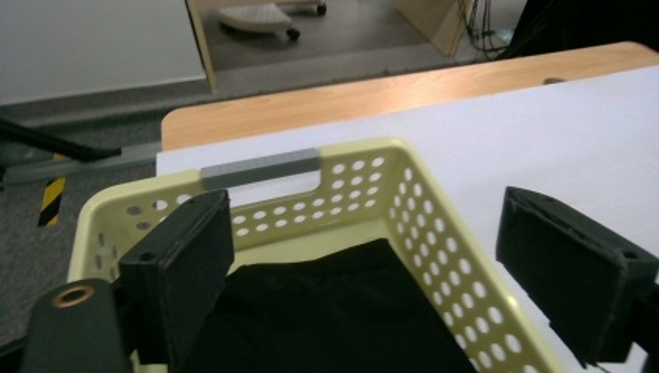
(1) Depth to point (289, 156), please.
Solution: 0.228 m
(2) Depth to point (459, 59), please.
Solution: 1.639 m
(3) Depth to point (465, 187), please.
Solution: 0.330 m
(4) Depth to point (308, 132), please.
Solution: 0.365 m
